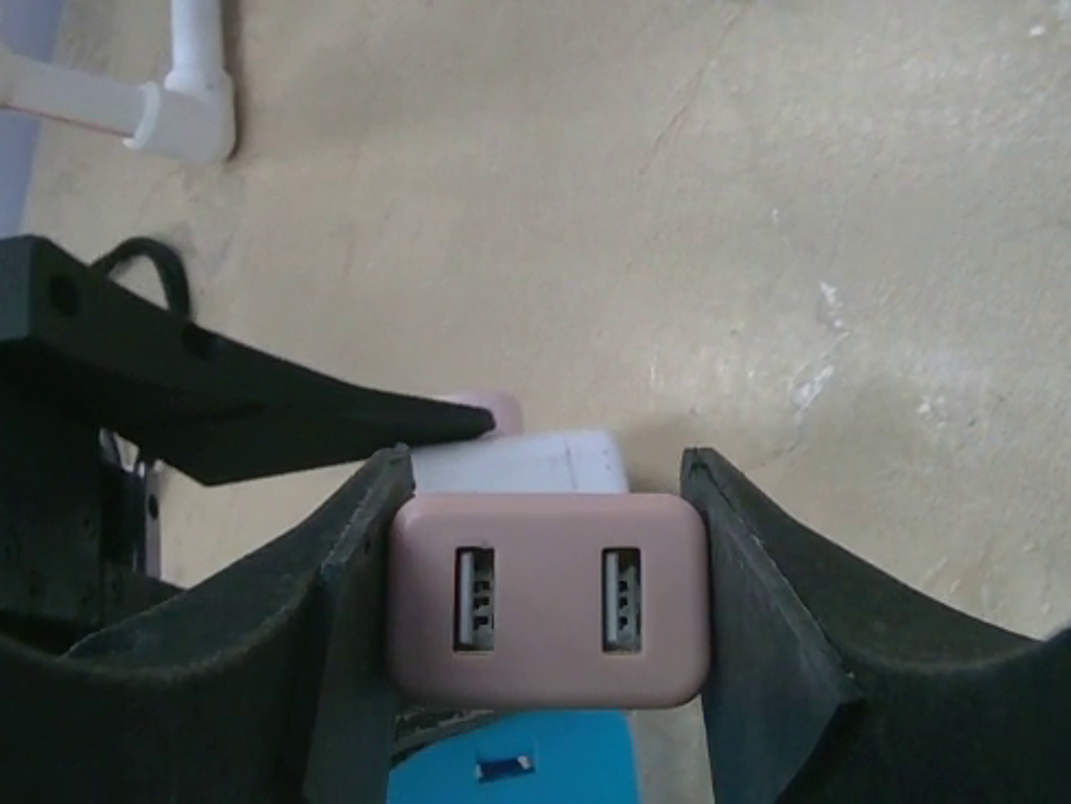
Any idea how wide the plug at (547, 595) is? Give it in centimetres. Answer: 2.3 centimetres
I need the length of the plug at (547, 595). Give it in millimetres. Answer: 37 millimetres
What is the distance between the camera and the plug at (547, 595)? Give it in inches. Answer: 4.3 inches
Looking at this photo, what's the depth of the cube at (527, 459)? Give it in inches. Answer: 9.1 inches
